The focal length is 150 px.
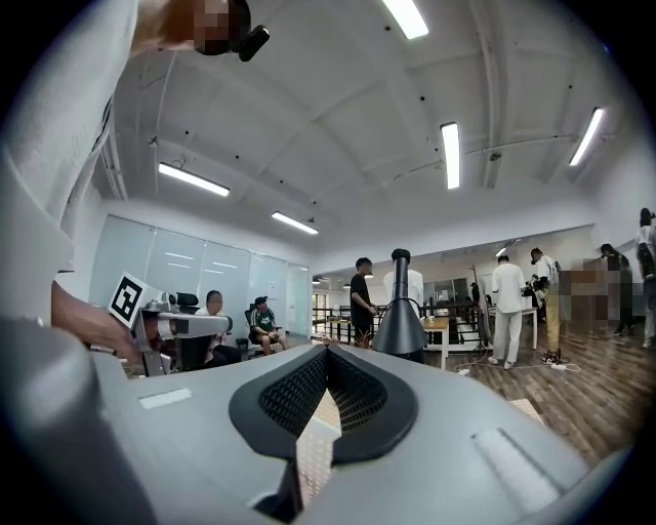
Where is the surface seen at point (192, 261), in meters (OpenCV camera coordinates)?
(-2.662, -0.032, 2.467)

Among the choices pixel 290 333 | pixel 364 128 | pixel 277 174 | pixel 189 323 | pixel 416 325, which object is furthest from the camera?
pixel 290 333

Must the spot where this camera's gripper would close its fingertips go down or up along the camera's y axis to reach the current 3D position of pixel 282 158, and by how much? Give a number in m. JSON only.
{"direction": "up", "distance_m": 1.999}

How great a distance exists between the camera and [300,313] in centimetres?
457.2

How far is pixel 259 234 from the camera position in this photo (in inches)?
149.43

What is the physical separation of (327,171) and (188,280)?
3468 millimetres

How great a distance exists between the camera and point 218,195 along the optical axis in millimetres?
3036

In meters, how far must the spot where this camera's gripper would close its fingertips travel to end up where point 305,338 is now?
4.890

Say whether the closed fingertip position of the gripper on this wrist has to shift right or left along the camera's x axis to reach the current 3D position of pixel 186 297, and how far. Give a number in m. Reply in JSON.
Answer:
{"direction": "left", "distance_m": 1.694}

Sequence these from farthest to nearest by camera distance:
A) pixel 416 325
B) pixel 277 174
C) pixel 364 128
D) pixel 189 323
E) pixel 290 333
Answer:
pixel 290 333 → pixel 277 174 → pixel 364 128 → pixel 416 325 → pixel 189 323

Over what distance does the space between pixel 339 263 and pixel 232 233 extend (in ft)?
9.699

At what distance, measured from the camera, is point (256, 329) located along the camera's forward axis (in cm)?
238.1

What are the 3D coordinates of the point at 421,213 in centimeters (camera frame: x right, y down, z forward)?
(219.3, -116.5, 320.7)

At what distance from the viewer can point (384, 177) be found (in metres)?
2.949

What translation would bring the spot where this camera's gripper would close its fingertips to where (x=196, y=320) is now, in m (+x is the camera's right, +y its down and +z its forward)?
(-0.180, 0.028, 0.067)

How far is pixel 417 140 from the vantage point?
194.6 cm

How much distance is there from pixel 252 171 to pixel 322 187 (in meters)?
1.518

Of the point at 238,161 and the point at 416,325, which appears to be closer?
the point at 416,325

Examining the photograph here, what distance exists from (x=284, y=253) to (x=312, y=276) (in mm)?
1252

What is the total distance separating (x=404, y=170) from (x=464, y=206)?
1526mm

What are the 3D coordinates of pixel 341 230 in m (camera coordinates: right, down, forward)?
(0.429, -1.030, 4.696)

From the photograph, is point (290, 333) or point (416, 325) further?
point (290, 333)

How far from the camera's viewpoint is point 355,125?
1.912m

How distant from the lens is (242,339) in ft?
9.464

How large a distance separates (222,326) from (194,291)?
3.279m

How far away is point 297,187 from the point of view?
127.24 inches

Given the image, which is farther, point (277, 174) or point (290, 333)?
point (290, 333)
